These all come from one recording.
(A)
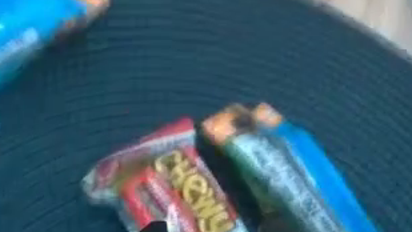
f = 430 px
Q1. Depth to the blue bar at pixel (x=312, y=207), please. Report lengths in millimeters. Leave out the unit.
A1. 152

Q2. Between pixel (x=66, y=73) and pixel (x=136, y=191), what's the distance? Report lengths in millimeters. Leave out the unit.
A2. 59

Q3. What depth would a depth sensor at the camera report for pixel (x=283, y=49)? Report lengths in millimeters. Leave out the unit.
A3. 200

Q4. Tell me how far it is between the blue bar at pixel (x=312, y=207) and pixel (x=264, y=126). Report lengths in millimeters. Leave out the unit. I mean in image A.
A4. 36

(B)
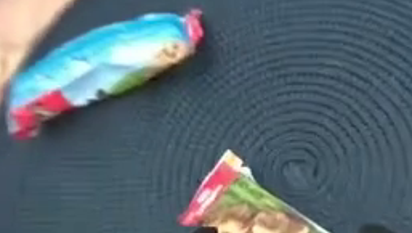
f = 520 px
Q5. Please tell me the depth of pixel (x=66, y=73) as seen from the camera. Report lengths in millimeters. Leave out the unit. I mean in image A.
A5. 167

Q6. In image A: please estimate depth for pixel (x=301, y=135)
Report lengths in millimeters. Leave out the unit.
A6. 169

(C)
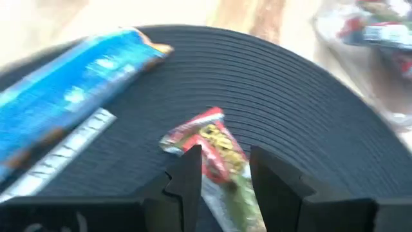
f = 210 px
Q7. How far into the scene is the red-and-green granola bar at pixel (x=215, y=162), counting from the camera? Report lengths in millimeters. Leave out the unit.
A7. 120

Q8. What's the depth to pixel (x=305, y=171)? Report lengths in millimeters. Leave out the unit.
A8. 151

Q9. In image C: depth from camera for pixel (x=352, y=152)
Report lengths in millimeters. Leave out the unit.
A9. 166

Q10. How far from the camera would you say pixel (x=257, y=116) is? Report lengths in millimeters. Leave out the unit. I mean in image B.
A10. 268

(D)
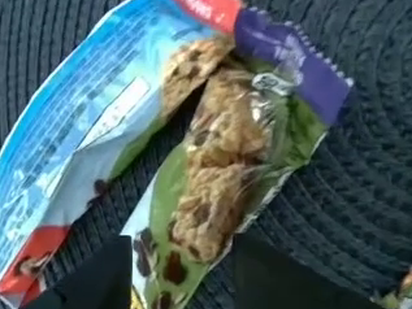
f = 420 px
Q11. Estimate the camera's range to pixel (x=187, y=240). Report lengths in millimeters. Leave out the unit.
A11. 112

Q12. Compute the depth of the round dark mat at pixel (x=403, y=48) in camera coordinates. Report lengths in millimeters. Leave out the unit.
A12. 108

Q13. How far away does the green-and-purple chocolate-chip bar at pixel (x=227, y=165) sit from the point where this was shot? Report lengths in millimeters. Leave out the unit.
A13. 111

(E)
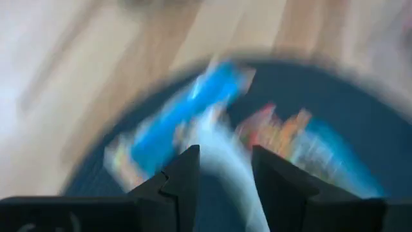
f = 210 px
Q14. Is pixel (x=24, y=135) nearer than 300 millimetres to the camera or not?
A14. Yes

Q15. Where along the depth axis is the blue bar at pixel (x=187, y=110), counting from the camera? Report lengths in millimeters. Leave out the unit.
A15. 164

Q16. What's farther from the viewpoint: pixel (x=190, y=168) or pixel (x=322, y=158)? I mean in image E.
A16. pixel (x=322, y=158)

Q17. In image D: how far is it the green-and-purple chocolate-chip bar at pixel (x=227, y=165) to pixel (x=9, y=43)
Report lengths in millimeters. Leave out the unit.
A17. 94

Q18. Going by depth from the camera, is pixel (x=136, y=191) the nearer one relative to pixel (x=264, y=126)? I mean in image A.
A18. Yes

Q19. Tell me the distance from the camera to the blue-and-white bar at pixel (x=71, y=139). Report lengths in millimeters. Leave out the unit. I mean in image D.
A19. 119

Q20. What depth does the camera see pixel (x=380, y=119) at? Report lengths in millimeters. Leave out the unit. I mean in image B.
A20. 248

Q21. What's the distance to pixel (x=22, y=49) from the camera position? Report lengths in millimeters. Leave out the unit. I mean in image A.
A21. 148

